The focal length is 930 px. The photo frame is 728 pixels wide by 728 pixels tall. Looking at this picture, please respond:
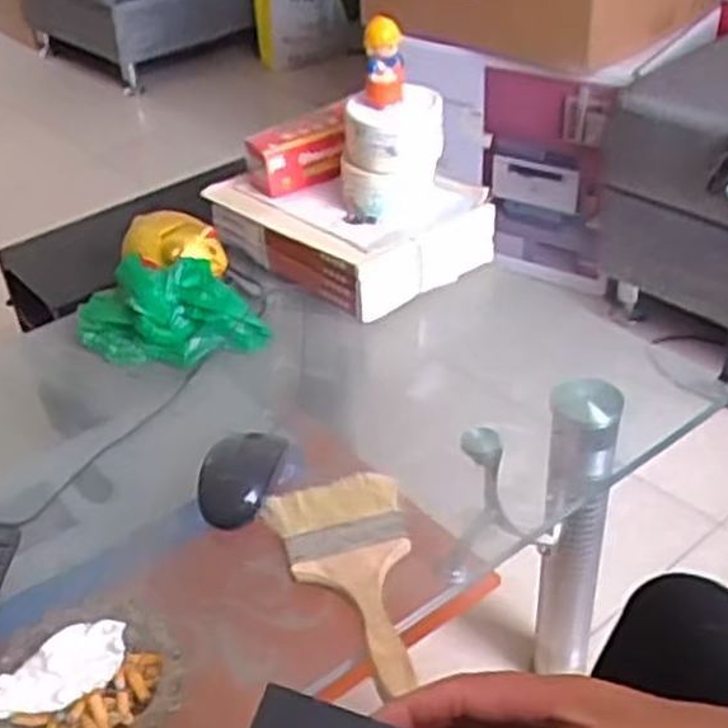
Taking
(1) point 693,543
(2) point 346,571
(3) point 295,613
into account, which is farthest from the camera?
(1) point 693,543

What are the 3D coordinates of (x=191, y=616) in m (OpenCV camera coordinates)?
(-0.164, 0.240, 0.862)

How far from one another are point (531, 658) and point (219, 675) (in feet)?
1.485

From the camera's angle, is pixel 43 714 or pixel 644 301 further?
pixel 644 301

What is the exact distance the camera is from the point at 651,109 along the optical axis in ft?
4.625

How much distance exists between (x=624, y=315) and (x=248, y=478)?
1.064 meters

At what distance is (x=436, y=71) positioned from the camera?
1.725 meters

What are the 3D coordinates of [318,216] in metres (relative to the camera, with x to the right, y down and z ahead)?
(-0.049, -0.154, 0.990)

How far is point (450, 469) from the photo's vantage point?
103.0cm

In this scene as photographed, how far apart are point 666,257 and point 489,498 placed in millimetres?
829

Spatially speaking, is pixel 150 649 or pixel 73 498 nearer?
pixel 150 649

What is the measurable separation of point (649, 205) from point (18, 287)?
3.069ft

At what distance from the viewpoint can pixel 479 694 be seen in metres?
0.359

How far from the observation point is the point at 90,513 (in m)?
0.884

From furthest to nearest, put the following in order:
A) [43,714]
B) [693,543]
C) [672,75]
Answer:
[672,75], [693,543], [43,714]

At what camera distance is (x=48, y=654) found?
0.581 metres

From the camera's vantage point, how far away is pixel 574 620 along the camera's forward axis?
0.994 meters

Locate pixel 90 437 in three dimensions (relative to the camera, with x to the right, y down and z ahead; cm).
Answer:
(-27.0, 7.3, 90.5)

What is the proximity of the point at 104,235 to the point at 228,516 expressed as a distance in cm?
53.8

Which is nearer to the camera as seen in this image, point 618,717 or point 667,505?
point 618,717

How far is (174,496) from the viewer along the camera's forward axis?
2.833 ft

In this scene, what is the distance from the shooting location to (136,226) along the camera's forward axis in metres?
0.989

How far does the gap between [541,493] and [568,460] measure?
0.058 metres
